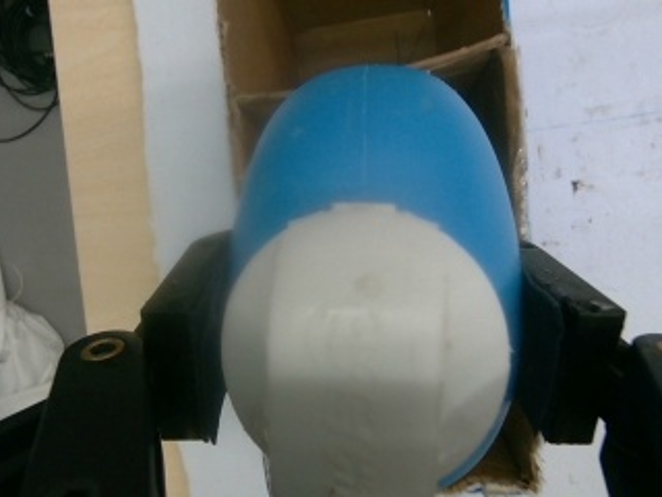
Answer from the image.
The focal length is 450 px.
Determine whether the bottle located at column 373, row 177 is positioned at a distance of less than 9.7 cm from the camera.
yes
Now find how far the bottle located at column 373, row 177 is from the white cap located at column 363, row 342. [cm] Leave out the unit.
2.7
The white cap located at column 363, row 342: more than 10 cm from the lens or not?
no
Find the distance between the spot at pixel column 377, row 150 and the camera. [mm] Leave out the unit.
75
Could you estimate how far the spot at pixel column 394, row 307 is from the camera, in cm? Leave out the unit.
6.0
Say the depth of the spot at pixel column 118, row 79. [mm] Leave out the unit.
360
